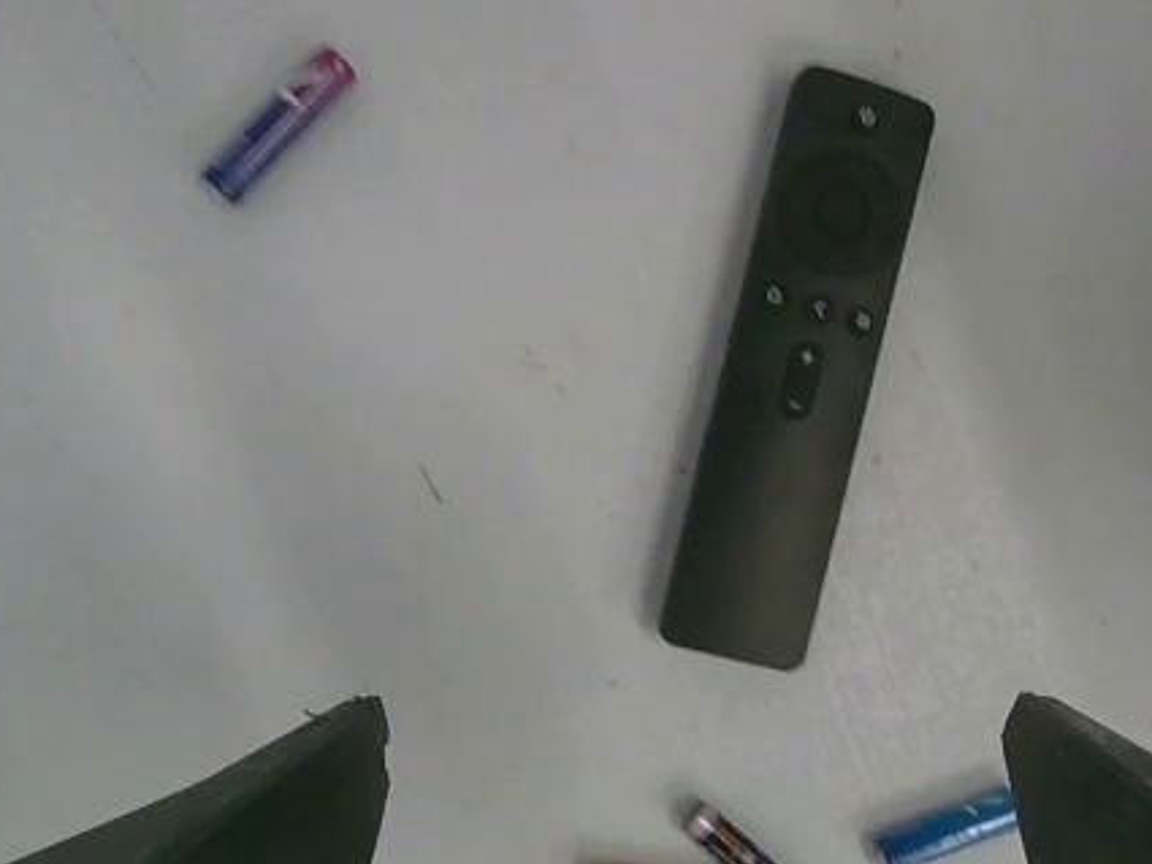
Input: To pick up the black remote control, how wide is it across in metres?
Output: around 0.04 meters
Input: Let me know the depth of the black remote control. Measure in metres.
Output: around 0.26 meters
